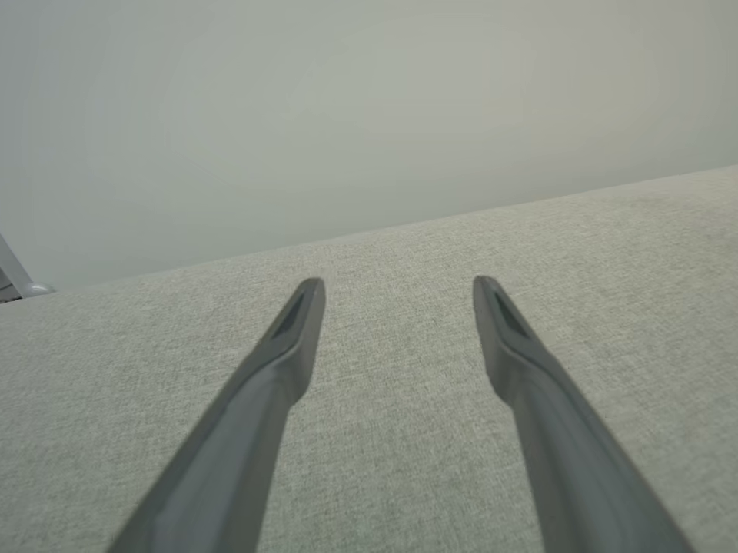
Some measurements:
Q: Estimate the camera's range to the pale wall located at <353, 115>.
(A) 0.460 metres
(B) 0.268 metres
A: A
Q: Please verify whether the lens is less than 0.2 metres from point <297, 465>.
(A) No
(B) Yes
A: B
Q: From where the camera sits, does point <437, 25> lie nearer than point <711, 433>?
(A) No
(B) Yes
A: A
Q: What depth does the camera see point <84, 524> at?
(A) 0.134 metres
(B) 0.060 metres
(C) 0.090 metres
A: A
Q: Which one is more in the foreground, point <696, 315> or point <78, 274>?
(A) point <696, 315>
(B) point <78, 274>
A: A
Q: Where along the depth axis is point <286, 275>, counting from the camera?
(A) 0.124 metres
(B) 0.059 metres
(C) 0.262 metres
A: C
